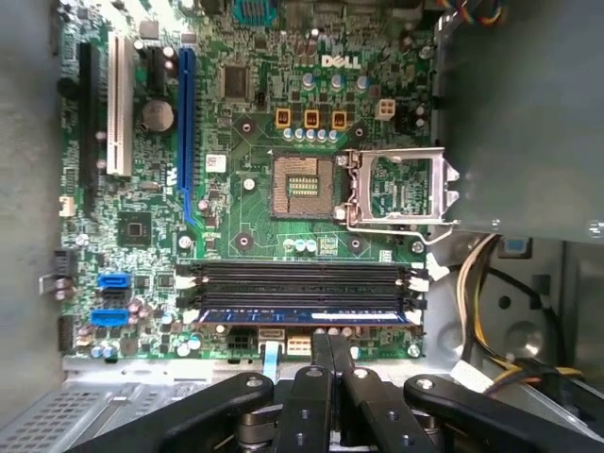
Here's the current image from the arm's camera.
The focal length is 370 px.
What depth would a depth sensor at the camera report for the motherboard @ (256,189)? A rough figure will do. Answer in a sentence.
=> It's 250 millimeters away.
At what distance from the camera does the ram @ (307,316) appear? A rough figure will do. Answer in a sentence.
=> The depth is 235 millimeters.
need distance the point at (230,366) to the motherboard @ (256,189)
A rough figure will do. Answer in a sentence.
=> That's roughly 127 millimeters.
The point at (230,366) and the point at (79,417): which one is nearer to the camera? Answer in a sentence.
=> It's the point at (79,417).
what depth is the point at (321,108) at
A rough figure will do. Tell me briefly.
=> Around 249 millimeters.
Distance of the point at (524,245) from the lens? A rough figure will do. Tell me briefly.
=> Depth: 272 millimeters.
